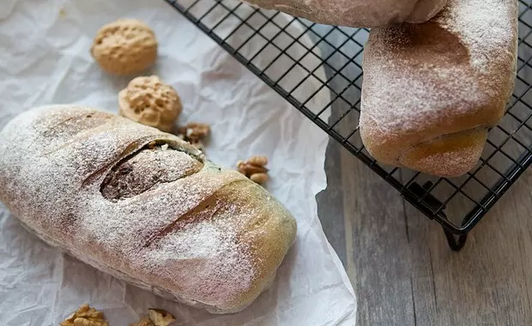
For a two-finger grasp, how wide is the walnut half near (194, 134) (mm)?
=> It's about 18 mm across.
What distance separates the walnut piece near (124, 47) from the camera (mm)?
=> Around 607 mm.
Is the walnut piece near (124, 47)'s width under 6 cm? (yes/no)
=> Yes.
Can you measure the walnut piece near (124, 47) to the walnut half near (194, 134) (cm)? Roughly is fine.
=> approx 7 cm
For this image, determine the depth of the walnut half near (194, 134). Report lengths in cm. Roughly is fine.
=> The walnut half near (194, 134) sits about 59 cm away.
